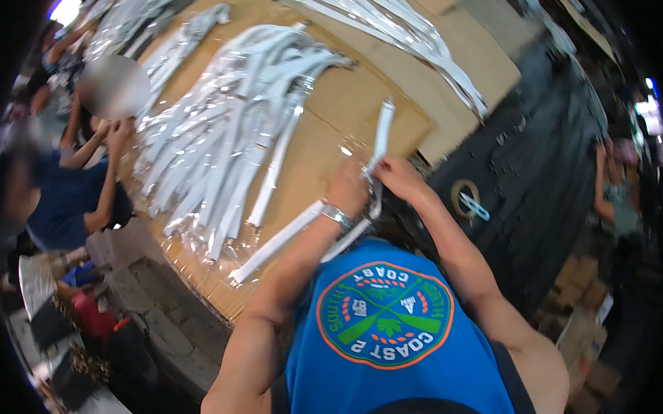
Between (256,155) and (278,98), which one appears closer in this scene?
(278,98)

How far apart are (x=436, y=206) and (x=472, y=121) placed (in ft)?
1.14

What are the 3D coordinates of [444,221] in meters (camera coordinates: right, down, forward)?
(0.194, 0.023, 0.351)

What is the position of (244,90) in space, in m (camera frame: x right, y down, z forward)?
(-0.176, -0.240, 0.389)

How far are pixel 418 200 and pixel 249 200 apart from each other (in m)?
0.37

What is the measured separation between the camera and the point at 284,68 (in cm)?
40.9

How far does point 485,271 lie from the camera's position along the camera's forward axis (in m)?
0.31

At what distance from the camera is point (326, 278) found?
1.141 feet

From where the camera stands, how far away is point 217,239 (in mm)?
506

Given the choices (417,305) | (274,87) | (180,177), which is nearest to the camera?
(417,305)

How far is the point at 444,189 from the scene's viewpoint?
57.9 cm

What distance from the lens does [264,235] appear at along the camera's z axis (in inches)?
20.47

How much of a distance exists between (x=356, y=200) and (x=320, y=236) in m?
0.09

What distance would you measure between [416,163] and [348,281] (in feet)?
1.17

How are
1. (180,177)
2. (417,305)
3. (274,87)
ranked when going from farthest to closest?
(180,177)
(274,87)
(417,305)

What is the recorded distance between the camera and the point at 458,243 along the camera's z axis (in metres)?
0.34

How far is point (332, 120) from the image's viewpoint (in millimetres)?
493

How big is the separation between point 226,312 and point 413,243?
57.0 cm

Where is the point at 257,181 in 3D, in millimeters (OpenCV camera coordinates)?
(-171, -60, 501)

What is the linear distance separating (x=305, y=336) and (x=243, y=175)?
0.38 metres

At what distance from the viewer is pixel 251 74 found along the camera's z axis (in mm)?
378

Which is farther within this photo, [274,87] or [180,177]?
[180,177]
